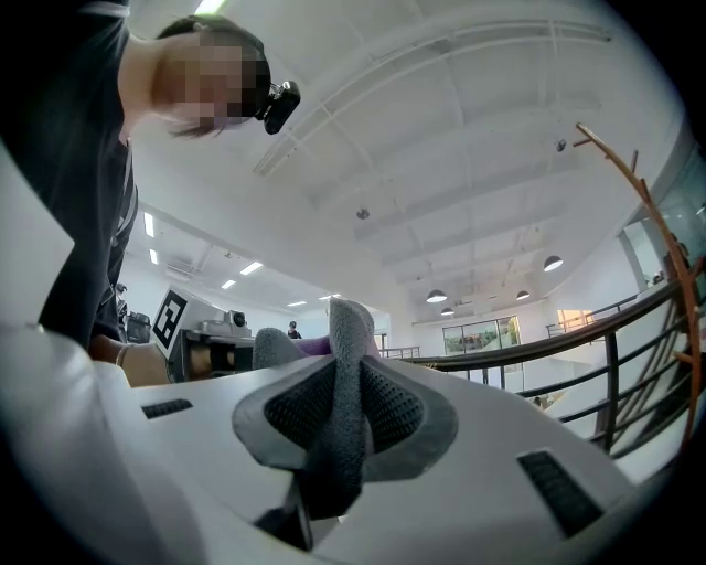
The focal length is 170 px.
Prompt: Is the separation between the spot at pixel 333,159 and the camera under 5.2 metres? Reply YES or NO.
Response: YES.

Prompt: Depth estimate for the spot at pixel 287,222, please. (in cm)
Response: Around 258.9 centimetres.

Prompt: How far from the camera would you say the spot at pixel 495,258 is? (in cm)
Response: Around 429.4 centimetres.

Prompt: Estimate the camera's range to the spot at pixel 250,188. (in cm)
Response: Around 205.8 centimetres.

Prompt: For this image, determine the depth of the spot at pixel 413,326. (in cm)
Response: Around 707.3 centimetres.

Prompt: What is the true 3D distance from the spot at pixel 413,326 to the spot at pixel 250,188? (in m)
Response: Around 7.492 metres.

